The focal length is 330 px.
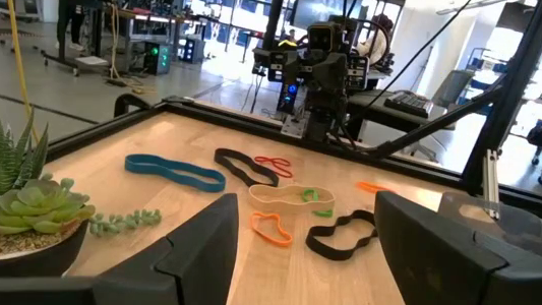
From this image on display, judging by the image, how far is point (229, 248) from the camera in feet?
0.297

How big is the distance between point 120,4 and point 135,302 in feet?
16.386

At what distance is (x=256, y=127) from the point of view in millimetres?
775

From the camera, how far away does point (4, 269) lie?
0.721 ft

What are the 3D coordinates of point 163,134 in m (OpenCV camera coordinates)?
(-0.210, -0.035, 0.643)

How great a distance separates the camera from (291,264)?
0.371m

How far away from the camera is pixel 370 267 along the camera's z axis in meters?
0.398

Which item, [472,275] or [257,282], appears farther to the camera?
[257,282]

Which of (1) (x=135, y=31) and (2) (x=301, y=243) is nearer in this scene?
(2) (x=301, y=243)

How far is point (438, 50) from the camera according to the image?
4.749 m

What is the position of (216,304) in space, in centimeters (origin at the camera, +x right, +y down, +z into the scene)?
(-1.3, 3.7, 8.1)

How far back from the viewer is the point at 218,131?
0.738 meters

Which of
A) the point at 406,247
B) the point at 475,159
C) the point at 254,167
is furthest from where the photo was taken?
the point at 475,159

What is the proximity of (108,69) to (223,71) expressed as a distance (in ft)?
5.322

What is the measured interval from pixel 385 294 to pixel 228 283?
1.059 ft

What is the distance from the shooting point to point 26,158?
0.876 ft

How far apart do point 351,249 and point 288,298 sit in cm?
12.1

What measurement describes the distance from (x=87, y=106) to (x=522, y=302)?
3680 millimetres

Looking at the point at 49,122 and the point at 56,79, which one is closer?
the point at 49,122

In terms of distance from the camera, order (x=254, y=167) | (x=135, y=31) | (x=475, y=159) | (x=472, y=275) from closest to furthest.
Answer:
1. (x=472, y=275)
2. (x=254, y=167)
3. (x=475, y=159)
4. (x=135, y=31)

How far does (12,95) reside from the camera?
10.064 feet

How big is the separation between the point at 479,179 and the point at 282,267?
580 millimetres

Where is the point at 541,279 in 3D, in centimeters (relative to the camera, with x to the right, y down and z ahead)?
(4.0, 1.9, 4.8)
